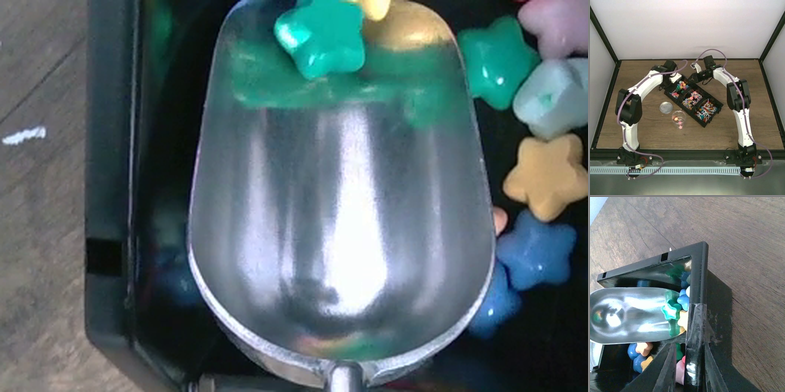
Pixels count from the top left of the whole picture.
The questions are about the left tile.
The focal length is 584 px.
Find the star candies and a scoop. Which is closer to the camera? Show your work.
Star candies: at (550, 174), depth ≈ 15.7 cm
Scoop: at (339, 197), depth ≈ 11.5 cm
Comparison: 11.5 < 15.7
Closer to the camera: scoop
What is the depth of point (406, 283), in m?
0.11
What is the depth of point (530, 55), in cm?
15.5
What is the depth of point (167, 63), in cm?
11.3
